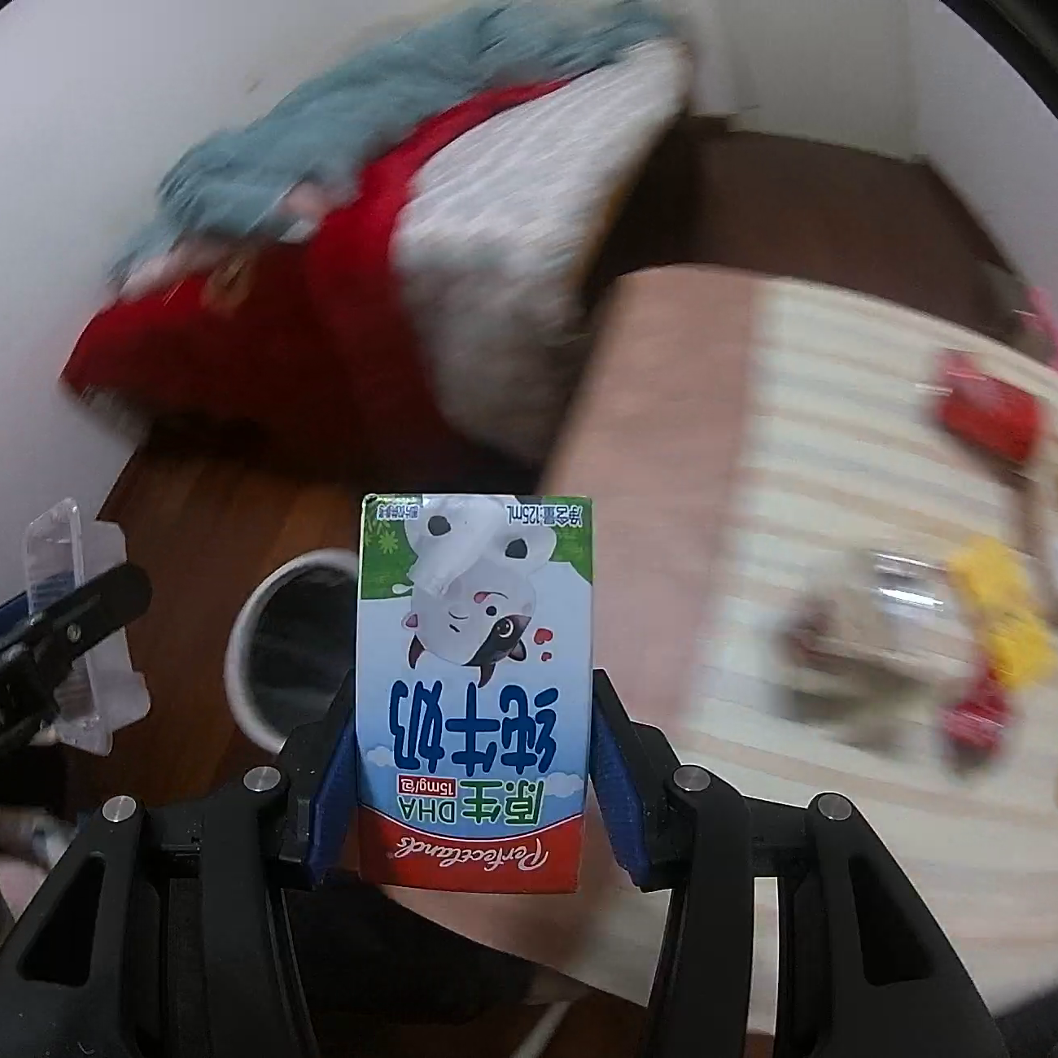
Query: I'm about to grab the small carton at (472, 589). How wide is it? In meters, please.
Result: Approximately 0.047 m
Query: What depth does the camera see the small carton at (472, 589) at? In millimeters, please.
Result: Approximately 99 mm
